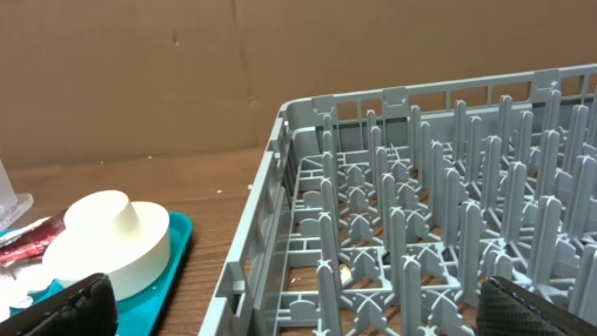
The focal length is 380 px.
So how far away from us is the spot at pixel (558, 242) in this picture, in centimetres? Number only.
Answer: 32.2
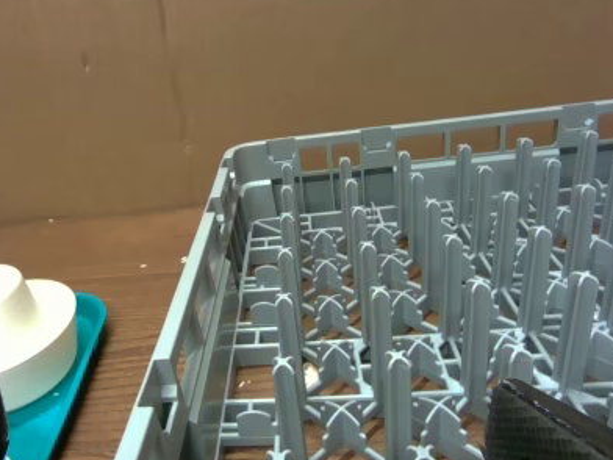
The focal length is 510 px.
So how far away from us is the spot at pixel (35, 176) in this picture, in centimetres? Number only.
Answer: 62.0
